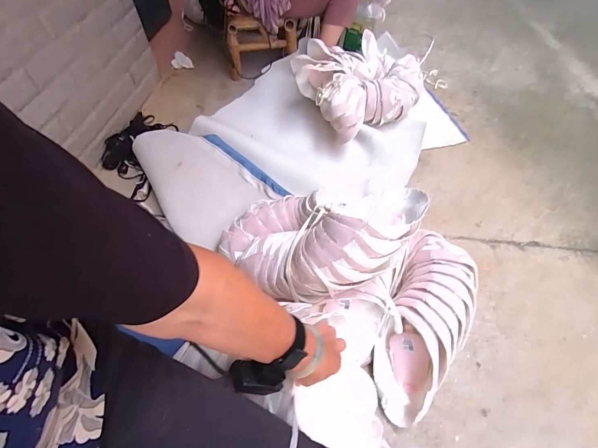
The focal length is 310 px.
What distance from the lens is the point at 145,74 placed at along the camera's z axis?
3.867 ft

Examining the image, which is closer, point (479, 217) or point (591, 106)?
point (479, 217)

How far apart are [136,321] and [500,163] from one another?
122.0 cm

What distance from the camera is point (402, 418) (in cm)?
61.3

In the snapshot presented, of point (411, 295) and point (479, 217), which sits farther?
point (479, 217)

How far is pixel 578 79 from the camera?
147.3 cm

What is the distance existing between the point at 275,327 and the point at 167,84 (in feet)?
4.552

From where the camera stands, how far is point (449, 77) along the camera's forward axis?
142.8 cm

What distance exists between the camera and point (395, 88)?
3.644ft

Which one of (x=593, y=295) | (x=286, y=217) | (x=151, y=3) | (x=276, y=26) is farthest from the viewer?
(x=151, y=3)

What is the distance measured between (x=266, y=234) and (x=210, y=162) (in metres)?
0.446

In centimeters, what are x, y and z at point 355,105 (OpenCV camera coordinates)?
(19.2, -39.8, 103.9)

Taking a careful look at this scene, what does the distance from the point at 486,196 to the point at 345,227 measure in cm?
68.5

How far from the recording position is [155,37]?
5.351 ft

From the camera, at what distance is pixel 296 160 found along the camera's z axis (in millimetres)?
1095

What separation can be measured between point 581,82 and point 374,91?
1196mm

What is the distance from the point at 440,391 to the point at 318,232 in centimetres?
43.8

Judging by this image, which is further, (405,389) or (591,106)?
(591,106)

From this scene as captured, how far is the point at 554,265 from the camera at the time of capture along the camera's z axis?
871mm

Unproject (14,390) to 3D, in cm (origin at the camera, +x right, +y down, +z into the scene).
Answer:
(-15.3, 9.0, 17.7)

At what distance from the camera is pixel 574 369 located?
27.38 inches

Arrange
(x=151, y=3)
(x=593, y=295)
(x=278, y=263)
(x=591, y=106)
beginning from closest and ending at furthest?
(x=278, y=263) < (x=593, y=295) < (x=591, y=106) < (x=151, y=3)

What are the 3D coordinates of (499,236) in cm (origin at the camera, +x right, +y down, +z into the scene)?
(60.2, 3.6, 90.7)
